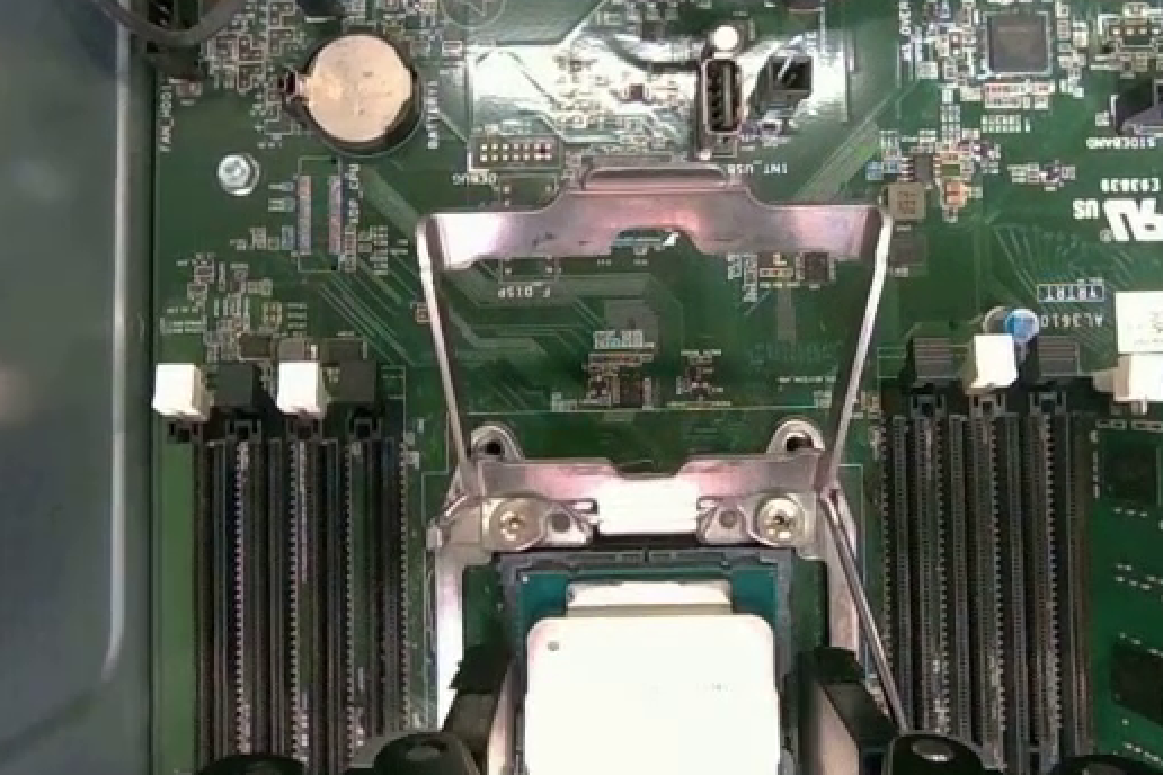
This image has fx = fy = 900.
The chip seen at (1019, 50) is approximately 1 cm in width.
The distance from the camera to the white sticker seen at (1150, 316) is 16 cm.
